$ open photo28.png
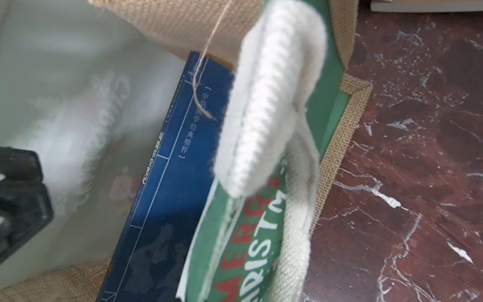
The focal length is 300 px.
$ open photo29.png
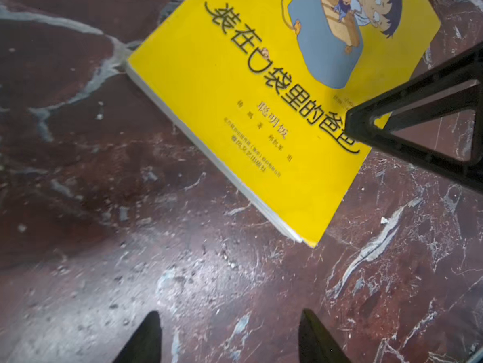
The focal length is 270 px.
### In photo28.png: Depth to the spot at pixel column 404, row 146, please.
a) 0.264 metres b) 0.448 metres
a)

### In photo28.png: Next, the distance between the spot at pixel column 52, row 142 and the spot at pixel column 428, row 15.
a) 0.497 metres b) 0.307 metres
b)

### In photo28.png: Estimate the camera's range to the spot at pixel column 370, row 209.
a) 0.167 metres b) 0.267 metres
b)

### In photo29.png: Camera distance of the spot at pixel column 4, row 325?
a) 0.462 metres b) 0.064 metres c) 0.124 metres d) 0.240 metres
c)

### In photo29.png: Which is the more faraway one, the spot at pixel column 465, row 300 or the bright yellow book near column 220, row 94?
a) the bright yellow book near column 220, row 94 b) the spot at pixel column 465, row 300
b)

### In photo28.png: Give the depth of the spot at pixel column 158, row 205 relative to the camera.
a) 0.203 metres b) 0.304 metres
a)

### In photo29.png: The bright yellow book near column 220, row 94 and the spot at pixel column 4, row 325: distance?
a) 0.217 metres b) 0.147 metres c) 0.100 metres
b)

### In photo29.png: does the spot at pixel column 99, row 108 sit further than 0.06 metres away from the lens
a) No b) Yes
b)

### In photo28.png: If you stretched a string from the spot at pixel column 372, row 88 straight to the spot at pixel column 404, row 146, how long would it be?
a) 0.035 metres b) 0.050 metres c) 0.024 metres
b)

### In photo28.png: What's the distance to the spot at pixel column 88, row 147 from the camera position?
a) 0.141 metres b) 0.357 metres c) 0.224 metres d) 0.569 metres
c)

